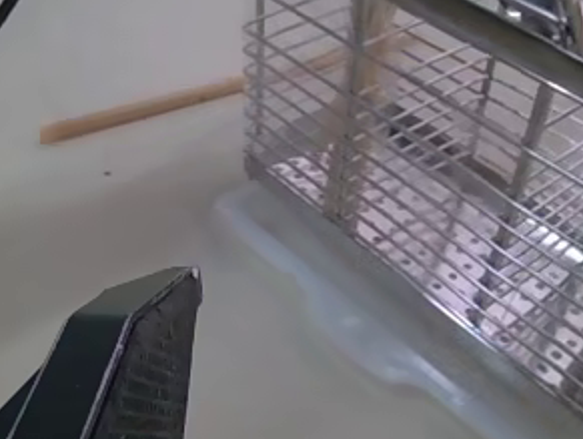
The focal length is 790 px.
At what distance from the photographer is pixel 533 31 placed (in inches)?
8.42

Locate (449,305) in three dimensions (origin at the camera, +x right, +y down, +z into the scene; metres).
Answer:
(0.060, 0.033, 0.301)

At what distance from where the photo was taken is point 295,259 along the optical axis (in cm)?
33.5

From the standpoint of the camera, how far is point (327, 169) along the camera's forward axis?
331mm

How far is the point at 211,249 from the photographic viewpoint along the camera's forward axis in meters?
0.343

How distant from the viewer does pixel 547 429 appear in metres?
0.276

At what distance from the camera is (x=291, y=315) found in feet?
1.039

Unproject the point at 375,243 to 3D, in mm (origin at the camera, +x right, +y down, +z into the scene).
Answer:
(35, 10, 328)

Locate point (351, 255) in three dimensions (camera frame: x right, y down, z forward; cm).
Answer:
(2.5, 1.5, 33.1)

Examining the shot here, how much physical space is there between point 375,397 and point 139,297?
0.219 metres

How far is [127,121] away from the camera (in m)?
0.407

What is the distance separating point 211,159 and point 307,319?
11.1cm

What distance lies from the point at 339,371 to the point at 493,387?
0.057 meters

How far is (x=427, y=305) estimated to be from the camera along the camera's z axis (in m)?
0.307

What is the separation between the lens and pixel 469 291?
311mm
